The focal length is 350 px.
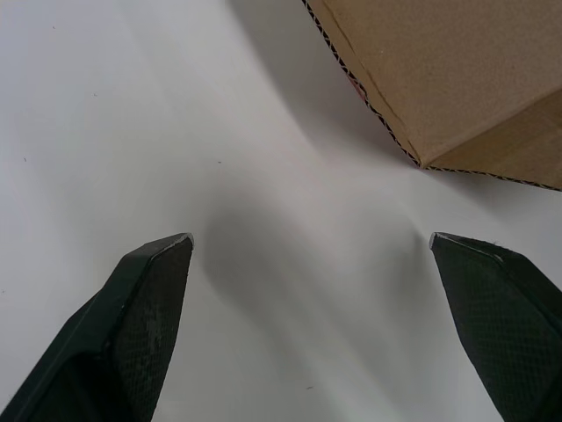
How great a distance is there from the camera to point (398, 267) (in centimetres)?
11.1

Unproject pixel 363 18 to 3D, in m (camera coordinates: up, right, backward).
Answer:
(0.055, 0.023, -0.097)

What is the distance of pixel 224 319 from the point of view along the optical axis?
108 millimetres

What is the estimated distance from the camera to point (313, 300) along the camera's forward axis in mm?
110

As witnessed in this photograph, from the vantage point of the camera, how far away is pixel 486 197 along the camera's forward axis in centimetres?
11.3

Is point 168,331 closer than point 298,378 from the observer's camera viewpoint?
Yes

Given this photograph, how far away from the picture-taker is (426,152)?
94 millimetres

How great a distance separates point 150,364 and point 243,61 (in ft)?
0.327

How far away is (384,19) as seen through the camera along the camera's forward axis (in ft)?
0.314

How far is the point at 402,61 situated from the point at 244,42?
2.26 inches

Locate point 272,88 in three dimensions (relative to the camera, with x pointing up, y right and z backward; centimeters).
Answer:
(4.3, -0.3, -12.0)

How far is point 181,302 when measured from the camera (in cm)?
8.9

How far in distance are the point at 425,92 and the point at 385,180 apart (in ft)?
0.101

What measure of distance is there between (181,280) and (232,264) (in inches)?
0.94

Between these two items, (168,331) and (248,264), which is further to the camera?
(248,264)

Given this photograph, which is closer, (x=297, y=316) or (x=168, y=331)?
(x=168, y=331)

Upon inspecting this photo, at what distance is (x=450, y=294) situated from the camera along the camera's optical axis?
91 millimetres

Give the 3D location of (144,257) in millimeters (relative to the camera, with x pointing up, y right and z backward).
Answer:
(-10, -29, -73)

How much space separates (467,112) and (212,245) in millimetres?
83

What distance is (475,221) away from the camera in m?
0.112

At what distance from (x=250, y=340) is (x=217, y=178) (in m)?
0.053
